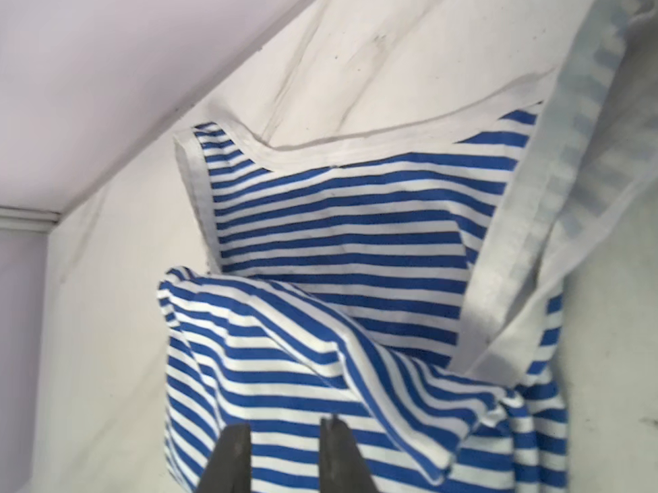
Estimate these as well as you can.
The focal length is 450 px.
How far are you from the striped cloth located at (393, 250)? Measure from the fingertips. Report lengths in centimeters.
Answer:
Around 12.9 centimetres
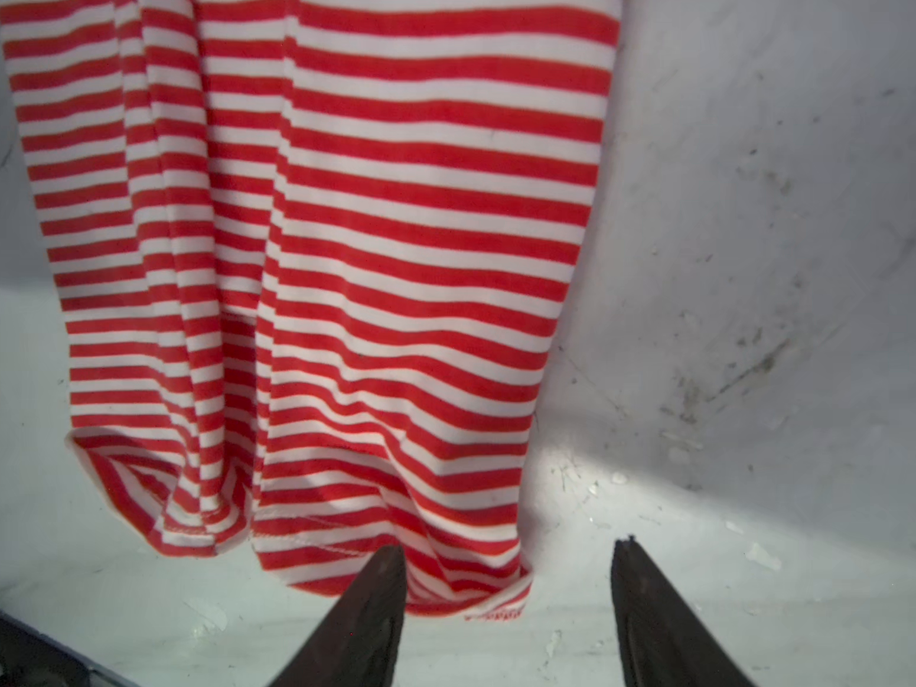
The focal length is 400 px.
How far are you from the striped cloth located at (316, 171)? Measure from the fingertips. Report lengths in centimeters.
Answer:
Around 10.8 centimetres
